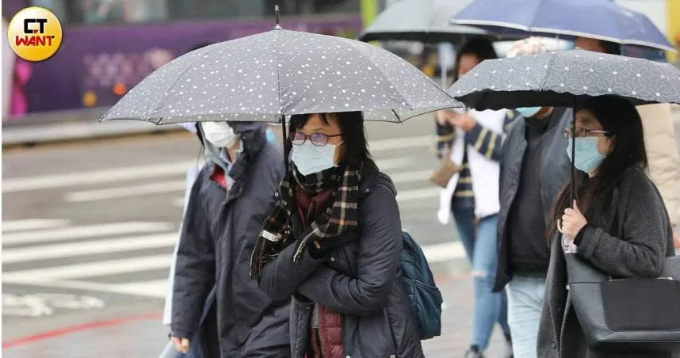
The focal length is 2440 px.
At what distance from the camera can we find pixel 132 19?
4378cm

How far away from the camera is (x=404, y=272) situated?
8.38 metres

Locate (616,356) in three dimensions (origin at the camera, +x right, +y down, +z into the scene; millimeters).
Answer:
(952, 610, 8406)

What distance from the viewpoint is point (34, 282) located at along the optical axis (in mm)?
21500

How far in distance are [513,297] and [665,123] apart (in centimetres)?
108

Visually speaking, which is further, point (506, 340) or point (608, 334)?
point (506, 340)

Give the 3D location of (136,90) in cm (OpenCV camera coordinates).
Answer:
(-68, -30, 816)

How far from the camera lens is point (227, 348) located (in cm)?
1037

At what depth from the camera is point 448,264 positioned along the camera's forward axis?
834 inches

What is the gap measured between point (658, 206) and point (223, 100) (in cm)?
185

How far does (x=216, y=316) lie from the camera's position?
35.4 ft

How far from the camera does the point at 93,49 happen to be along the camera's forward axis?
4297 cm

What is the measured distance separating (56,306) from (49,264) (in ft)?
12.3

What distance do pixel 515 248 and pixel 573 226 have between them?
2.64 m

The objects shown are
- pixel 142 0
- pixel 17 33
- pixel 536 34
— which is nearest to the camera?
pixel 536 34

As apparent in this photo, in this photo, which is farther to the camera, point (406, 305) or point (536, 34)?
point (536, 34)

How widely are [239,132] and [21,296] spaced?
9.90 metres

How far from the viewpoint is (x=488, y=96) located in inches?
401

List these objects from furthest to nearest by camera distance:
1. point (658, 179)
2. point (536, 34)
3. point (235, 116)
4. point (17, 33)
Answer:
point (17, 33) > point (536, 34) > point (658, 179) > point (235, 116)

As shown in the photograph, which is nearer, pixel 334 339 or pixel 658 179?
pixel 334 339

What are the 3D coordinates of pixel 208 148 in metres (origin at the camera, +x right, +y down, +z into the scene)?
(-0.59, -0.14, 10.98)

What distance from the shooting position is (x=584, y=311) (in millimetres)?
8258

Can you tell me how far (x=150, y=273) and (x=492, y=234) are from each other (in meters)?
8.11
